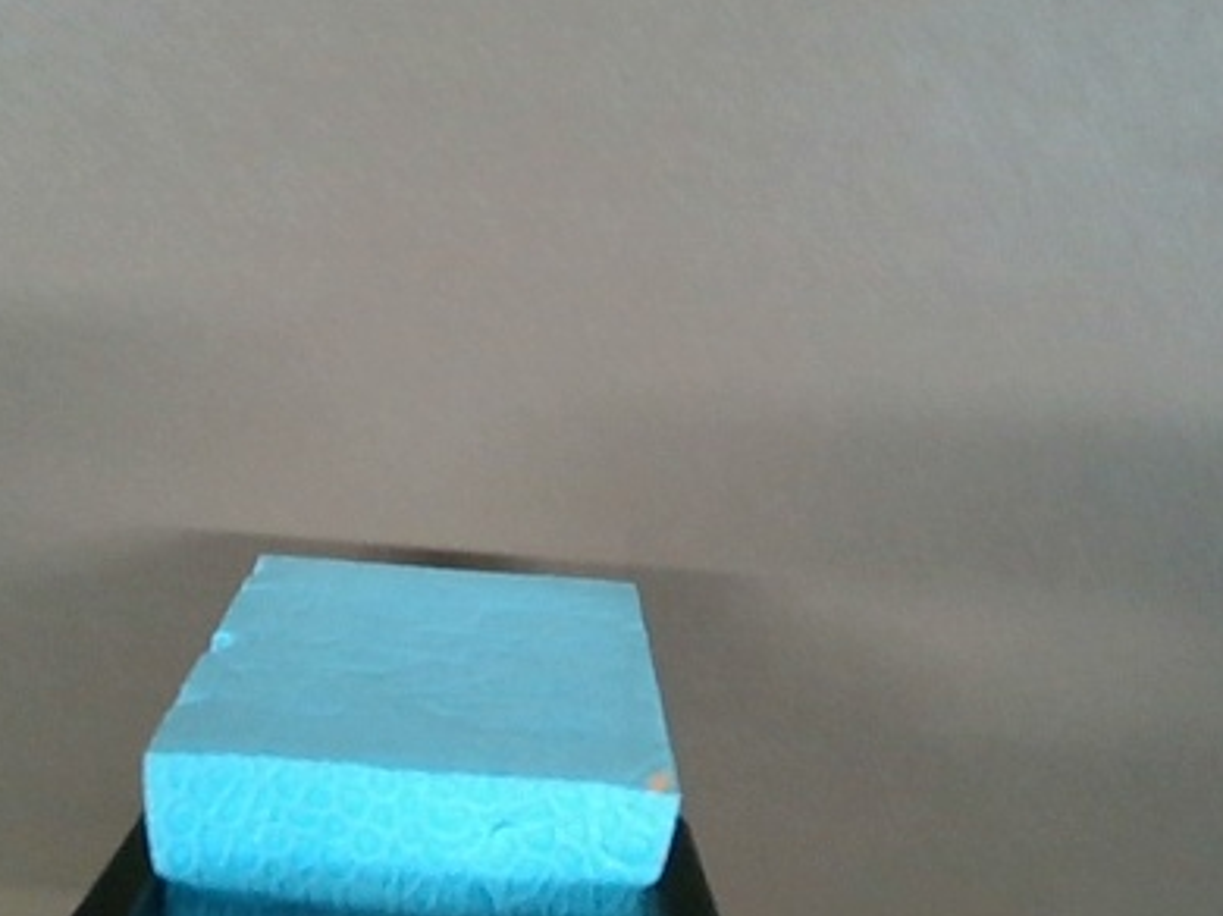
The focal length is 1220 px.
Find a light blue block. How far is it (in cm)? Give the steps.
Pixel: (412, 766)
Opposite edges: (164, 875), (656, 875)
Size in the image = 656 - 164 = 492 px
Real size: about 5.6 cm
Depth = focal length * real size / size in the image = 1220 * 5.6 / 492 = 13.9 cm
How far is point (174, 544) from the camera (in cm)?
22.3
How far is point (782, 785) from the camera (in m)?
0.23
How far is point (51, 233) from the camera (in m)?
0.21
